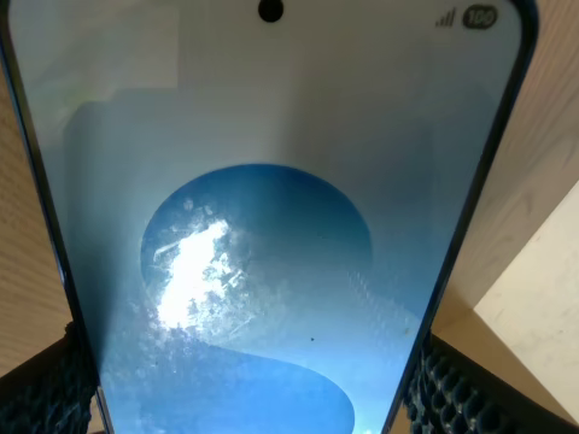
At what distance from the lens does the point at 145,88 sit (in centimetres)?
6.0

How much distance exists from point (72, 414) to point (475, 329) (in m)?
1.096

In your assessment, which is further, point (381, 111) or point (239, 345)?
point (239, 345)

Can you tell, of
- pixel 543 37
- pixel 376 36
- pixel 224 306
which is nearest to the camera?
pixel 376 36

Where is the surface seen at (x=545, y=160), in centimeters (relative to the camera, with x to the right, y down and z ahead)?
(22.8, -5.0, 37.1)

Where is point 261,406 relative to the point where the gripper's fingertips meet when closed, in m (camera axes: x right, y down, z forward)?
(0.003, 0.014, 0.002)

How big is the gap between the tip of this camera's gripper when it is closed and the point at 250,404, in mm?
13

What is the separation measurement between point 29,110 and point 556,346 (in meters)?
0.955

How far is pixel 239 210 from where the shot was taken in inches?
2.79

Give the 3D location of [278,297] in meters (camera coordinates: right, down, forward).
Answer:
(-0.003, 0.017, 0.082)

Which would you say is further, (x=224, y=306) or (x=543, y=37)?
(x=543, y=37)

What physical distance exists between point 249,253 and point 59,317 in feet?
0.457

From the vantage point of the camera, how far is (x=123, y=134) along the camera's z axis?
6.3 cm

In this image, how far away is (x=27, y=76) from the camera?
0.057m

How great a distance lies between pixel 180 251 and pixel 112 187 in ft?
0.056

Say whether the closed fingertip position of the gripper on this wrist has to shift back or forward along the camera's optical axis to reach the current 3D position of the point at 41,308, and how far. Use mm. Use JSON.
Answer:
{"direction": "forward", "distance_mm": 62}

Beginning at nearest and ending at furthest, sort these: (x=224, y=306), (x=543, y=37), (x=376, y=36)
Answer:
(x=376, y=36)
(x=224, y=306)
(x=543, y=37)

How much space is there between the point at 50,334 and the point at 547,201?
545 millimetres

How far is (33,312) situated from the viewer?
0.156 m

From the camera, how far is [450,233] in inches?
2.99

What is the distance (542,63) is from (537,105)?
0.152 feet

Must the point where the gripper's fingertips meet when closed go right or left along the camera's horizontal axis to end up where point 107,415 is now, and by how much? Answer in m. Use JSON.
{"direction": "left", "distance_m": 0.035}

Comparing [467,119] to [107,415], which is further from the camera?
[107,415]

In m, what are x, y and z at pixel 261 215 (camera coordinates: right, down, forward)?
(-0.005, 0.000, 0.072)

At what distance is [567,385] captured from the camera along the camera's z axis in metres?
0.855

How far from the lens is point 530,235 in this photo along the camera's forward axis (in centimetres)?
63.8

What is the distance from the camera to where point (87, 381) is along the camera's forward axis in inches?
3.39
